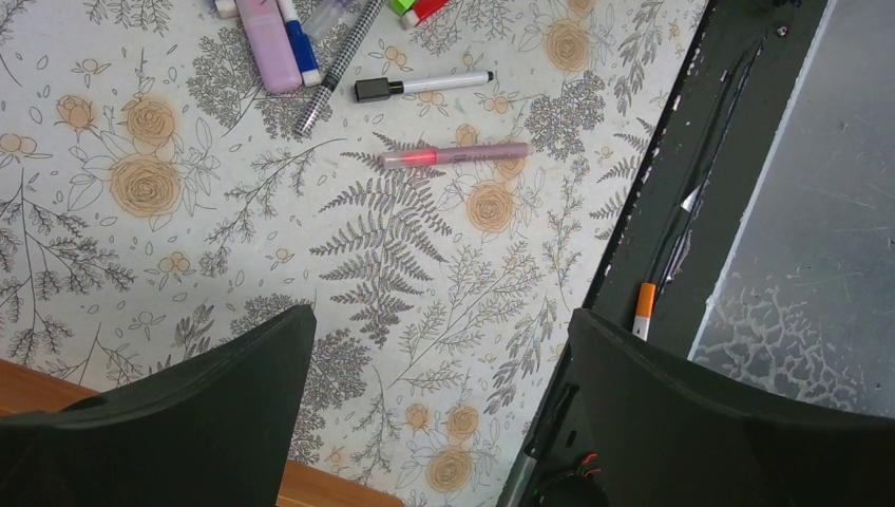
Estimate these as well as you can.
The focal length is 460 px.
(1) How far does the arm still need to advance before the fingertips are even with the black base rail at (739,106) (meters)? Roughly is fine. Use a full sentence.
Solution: Ignoring sideways offset, the black base rail at (739,106) is ahead of the fingertips along the approach axis by 0.30 m.
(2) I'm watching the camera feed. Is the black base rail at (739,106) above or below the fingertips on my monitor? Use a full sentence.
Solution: In the photo, the black base rail at (739,106) is above the fingertips.
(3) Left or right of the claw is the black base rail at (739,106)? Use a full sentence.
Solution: The side of the gripper that the black base rail at (739,106) is on is the right.
